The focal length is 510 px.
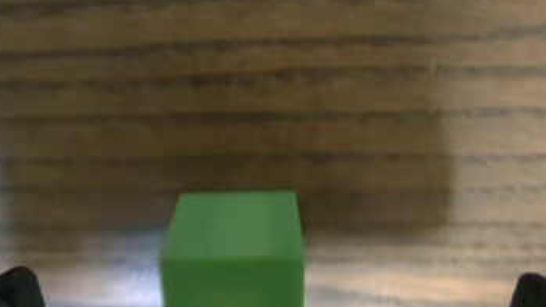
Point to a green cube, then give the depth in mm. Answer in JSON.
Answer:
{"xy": [231, 278], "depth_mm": 94}

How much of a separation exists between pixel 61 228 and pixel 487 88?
4.04 inches

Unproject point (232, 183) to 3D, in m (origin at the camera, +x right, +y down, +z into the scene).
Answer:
(-0.009, 0.007, 0.116)

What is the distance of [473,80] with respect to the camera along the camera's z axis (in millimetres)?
111

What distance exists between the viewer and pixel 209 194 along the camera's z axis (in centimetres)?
11.5

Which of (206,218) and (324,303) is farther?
(324,303)

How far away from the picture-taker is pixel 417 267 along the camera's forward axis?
126mm

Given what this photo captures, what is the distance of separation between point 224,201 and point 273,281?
0.024m

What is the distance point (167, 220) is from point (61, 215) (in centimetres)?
2.5

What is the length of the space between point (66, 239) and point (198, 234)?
41mm

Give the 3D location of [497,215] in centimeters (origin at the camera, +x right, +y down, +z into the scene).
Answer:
(5.4, 1.5, 12.2)

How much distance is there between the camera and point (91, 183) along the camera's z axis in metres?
0.117

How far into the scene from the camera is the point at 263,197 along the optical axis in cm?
11.2

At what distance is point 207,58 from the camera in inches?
4.25

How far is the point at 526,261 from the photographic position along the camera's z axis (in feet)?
0.415

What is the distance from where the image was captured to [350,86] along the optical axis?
0.111m
